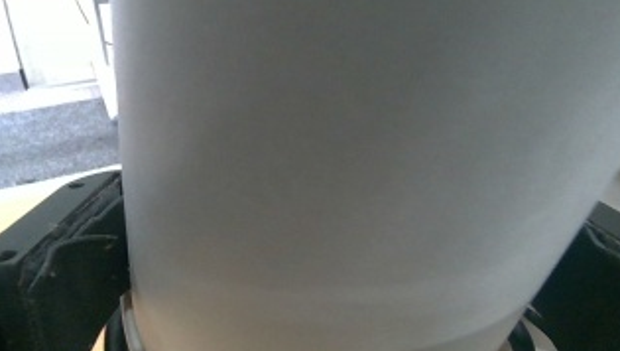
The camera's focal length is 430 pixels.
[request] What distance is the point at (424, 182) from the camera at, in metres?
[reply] 0.047 metres, roughly.
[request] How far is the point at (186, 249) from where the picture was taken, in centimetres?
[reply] The point at (186, 249) sits about 5.8 centimetres away.
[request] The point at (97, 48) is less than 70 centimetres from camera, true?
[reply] No
